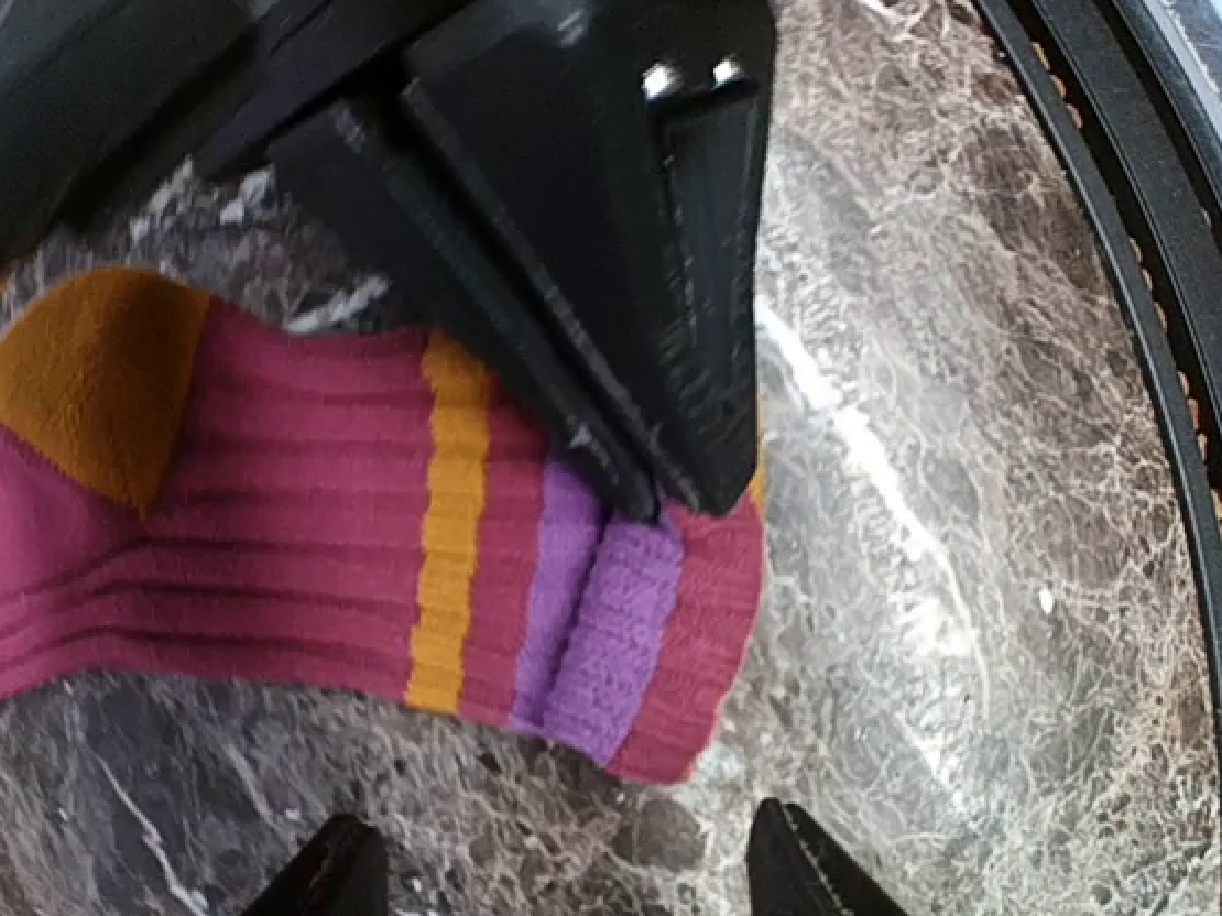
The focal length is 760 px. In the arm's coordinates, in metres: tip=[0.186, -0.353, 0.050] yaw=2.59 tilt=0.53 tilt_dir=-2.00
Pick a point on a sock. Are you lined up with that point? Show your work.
Sock: pixel (181, 487)
Going straight down, the gripper lands at: (583, 765)
Offset right in the image ≈ -0.076 m
Offset up in the image ≈ 0.052 m
Image right, in the arm's axes = (cos(yaw), sin(yaw)) = (cos(2.59), sin(2.59)) = (-0.852, 0.524)
Image up, in the arm's axes = (-sin(yaw), cos(yaw)) = (-0.524, -0.852)
Move = offset right × image right + offset up × image up = -0.076 × (-0.852, 0.524) + 0.052 × (-0.524, -0.852) = (0.038, -0.084) m
New position = tip + move = (0.186, -0.353) + (0.038, -0.084) = (0.224, -0.437) m
Distance to move = √(0.038² + (-0.084)²) = 0.092 m
Lined up (within 0.02 m)? 0.092 ≥ 0.02, so no
